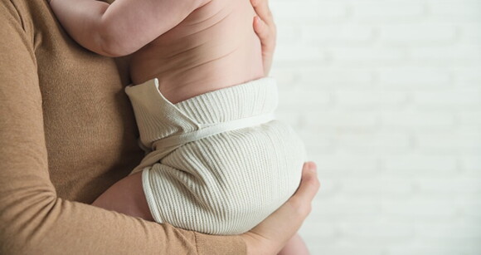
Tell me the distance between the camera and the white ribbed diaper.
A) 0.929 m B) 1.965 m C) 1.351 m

A

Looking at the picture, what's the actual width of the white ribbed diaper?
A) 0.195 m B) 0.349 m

A

